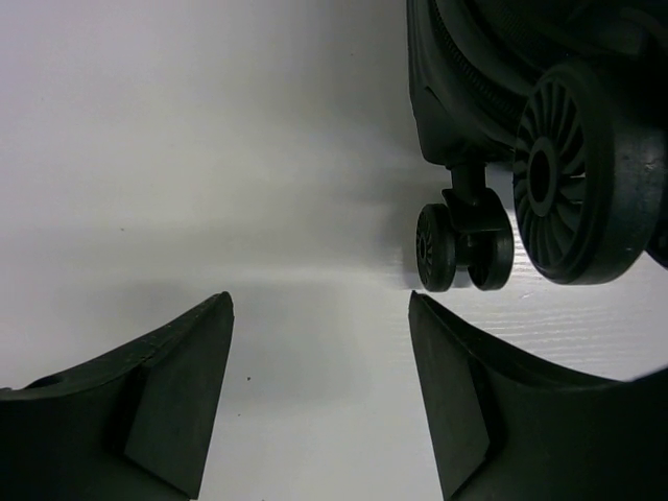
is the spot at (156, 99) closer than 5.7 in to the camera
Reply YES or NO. NO
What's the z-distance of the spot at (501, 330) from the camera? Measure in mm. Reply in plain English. The depth of the spot at (501, 330) is 264 mm.
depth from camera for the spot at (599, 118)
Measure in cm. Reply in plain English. The camera sees the spot at (599, 118) at a depth of 7.5 cm.
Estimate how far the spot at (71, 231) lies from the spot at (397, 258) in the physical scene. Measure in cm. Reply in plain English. The distance of the spot at (397, 258) from the spot at (71, 231) is about 21.4 cm.
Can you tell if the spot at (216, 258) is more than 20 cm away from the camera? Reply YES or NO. YES
